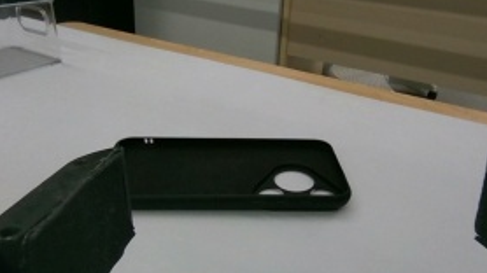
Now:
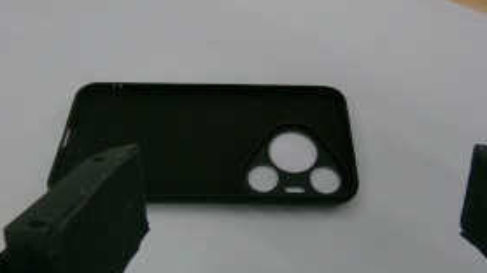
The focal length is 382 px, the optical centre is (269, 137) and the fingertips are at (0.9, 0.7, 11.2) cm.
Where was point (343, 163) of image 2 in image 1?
[336, 184]
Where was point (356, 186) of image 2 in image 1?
[349, 192]
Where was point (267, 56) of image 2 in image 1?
[267, 129]
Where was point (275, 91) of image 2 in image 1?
[276, 145]
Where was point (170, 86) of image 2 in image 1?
[192, 140]
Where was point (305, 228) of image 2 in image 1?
[310, 225]
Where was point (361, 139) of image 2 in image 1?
[350, 174]
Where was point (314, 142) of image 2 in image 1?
[311, 176]
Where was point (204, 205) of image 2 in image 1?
[220, 212]
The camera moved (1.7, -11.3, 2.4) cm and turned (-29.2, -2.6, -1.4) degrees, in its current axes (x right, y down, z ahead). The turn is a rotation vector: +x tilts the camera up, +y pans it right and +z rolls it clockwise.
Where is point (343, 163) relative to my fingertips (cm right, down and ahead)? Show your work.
Same point in image 1: (336, 184)
Lens distortion: small
Without the rotation = (336, 184) rotated by (29.2, 2.6, 1.4) degrees = (361, -17)
Parallax in y = -17 − 163 = -180 px
Pixels from centre = -17 − 137 = -154 px
Depth = (focal length × move down − pixels from centre × move ahead) ÷ parallax = (382 × (-11.3) − (-154) × 2.4) ÷ (-180) = (-4316.6 − (-369.6)) ÷ (-180) = -3947 ÷ (-180) = 21.9 cm
Right of the camera = (x − centre x) × depth ÷ focal length = (343 − 269) × 21.9 ÷ 382 = 4.2 cm
Down from the camera = (y − centre y) × depth ÷ focal length = (163 − 137) × 21.9 ÷ 382 = 1.5 cm
From the fingertips = (right, down, depth) − fingertips = (4.2, 1.5, 21.9) − (0.9, 0.7, 11.2) = (3.3, 0.8, 10.7) cm
Between the fingers? no
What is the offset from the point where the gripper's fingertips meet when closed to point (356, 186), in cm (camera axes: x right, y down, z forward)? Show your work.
Same point in image 1: (349, 192)
Lens distortion: small
Without the rotation = (349, 192) rotated by (29.2, 2.6, 1.4) degrees = (374, -8)
Parallax in y = -8 − 186 = -194 px
Pixels from centre = -8 − 137 = -145 px
Depth = (focal length × move down − pixels from centre × move ahead) ÷ parallax = (382 × (-11.3) − (-145) × 2.4) ÷ (-194) = (-4316.6 − (-348)) ÷ (-194) = -3968.6 ÷ (-194) = 20.5 cm
Right of the camera = (x − centre x) × depth ÷ focal length = (356 − 269) × 20.5 ÷ 382 = 4.7 cm
Down from the camera = (y − centre y) × depth ÷ focal length = (186 − 137) × 20.5 ÷ 382 = 2.6 cm
From the fingertips = (right, down, depth) − fingertips = (4.7, 2.6, 20.5) − (0.9, 0.7, 11.2) = (3.8, 1.9, 9.3) cm
Between the fingers? no
